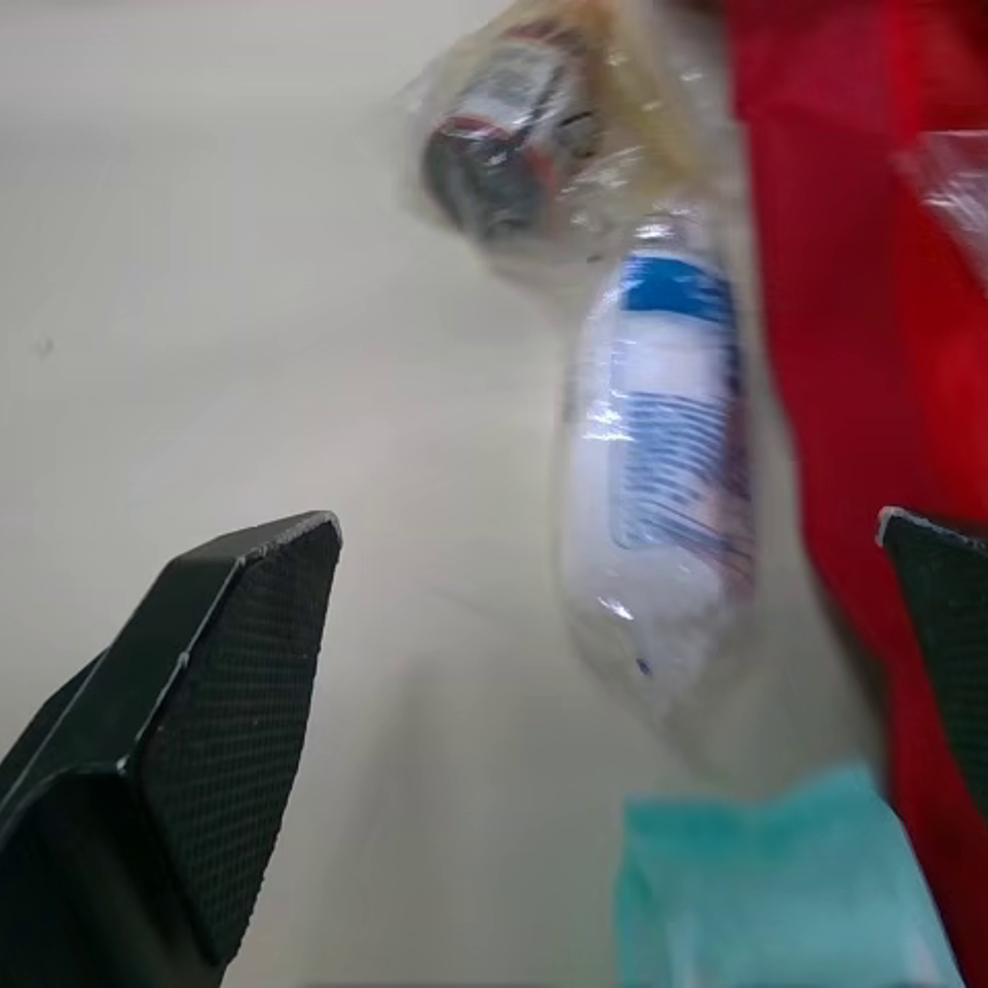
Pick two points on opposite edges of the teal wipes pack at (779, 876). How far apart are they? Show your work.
Actual size ≈ 4.1 cm
Opposite edges: (618, 876), (923, 876)
Apparent size = 923 - 618 = 305 px
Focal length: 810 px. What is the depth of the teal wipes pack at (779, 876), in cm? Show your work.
Distance from the camera = focal length · actual size / apparent size = 810 · 4.1 / 305 = 10.9 cm
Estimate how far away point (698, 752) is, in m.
0.13
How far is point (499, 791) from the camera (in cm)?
12.3
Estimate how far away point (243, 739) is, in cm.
7.2
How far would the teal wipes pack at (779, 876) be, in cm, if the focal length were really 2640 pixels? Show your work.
Distance from the camera = focal length · actual size / apparent size = 2640 · 4.1 / 305 = 35.5 cm
